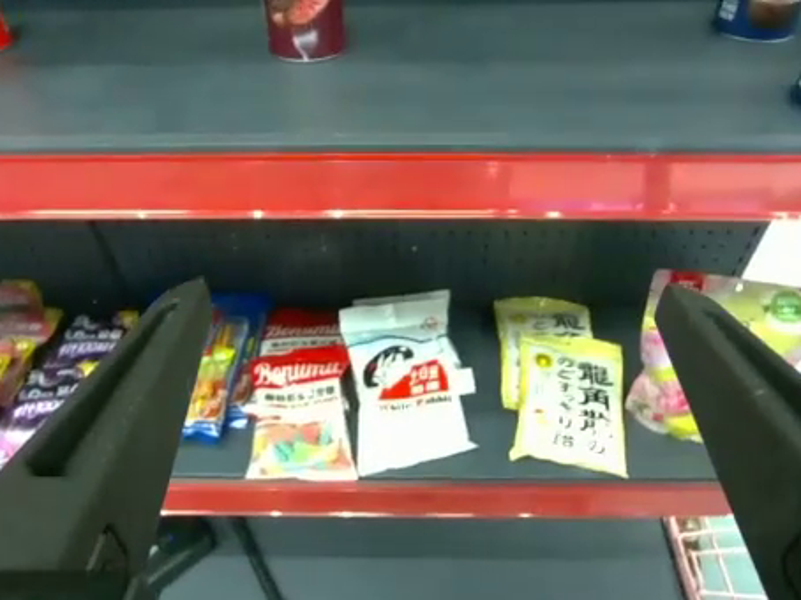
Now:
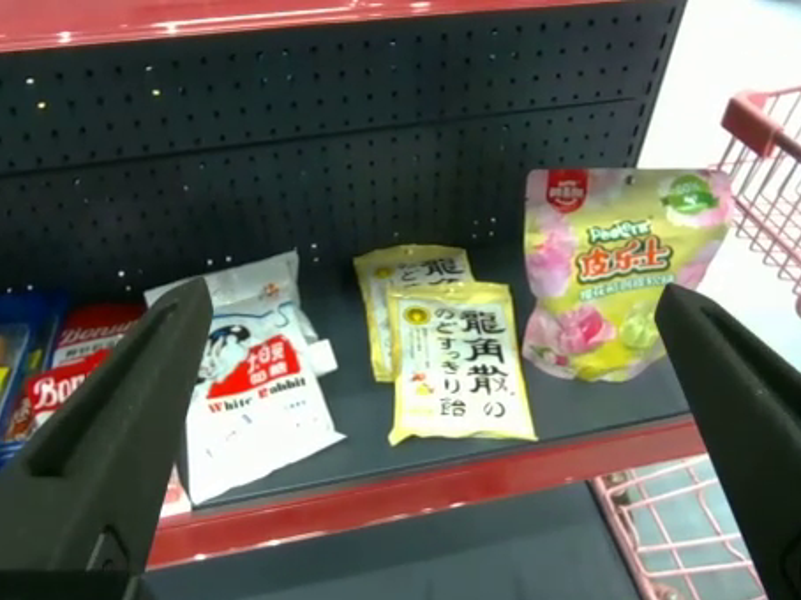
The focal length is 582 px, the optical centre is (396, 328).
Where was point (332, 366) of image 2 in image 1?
[472, 389]
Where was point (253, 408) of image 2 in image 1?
[410, 412]
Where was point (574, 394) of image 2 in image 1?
[664, 447]
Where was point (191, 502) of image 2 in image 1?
[358, 473]
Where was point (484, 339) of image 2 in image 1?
[595, 389]
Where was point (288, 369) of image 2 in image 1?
[440, 387]
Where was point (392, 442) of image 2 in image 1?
[512, 457]
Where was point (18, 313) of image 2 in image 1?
[240, 308]
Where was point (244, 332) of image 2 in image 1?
[409, 352]
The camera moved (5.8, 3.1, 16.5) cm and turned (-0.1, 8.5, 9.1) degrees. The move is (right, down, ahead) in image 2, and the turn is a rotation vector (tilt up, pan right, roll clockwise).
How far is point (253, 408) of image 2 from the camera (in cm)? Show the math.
Match in image 1: (410, 412)
Lens distortion: small
With the camera's turn undone = (410, 412) rotated by (0.1, -8.5, -9.1) degrees = (337, 415)
Disparity in x = 337 − 253 = 84 px
Pixels from centre = 337 − 396 = -59 px
Depth = (focal length × move right − pixels from centre × move ahead) ÷ disparity = (582 × 5.8 − (-59) × 16.5) ÷ 84 = (3375.6 − (-973.5)) ÷ 84 = 4349.1 ÷ 84 = 51.8 cm
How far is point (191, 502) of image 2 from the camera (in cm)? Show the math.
Match in image 1: (358, 473)
Lens distortion: small
With the camera's turn undone = (358, 473) rotated by (0.1, -8.5, -9.1) degrees = (294, 486)
Disparity in x = 294 − 191 = 103 px
Pixels from centre = 294 − 396 = -102 px
Depth = (focal length × move right − pixels from centre × move ahead) ÷ disparity = (582 × 5.8 − (-102) × 16.5) ÷ 103 = (3375.6 − (-1683)) ÷ 103 = 5058.6 ÷ 103 = 49.1 cm
